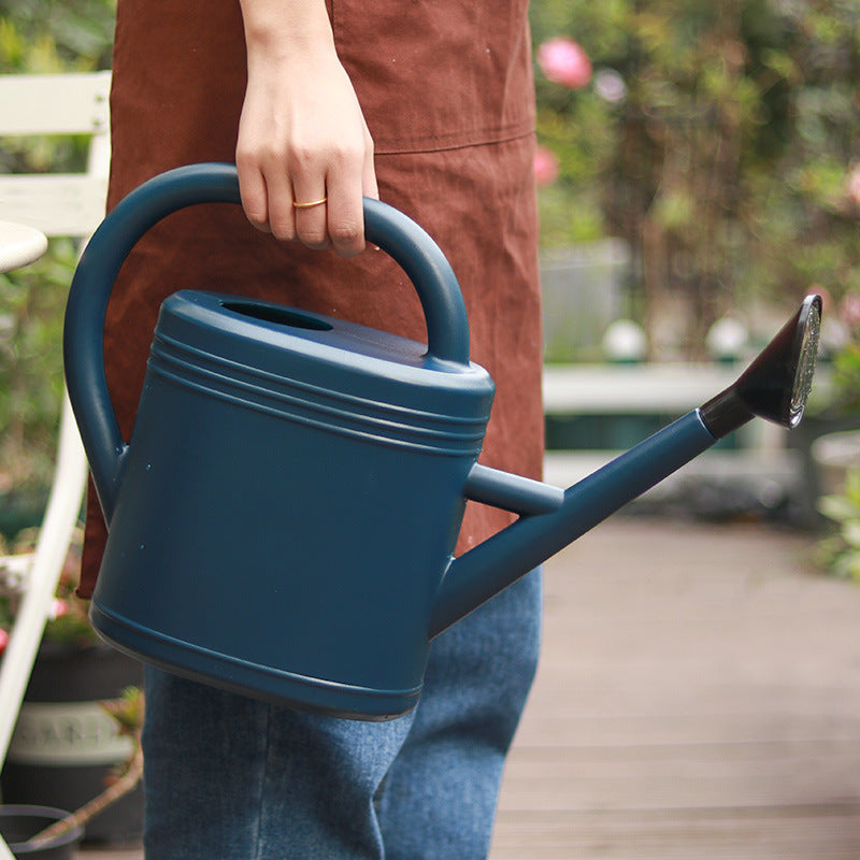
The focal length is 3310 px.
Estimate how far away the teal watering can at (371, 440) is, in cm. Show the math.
Endpoints: (66, 374), (814, 374)
Physical span ≈ 38.7 cm
Apparent span = 814 − 66 = 748 px
Depth = focal length × physical span / apparent span = 3310 × 38.7 / 748 = 171.3 cm
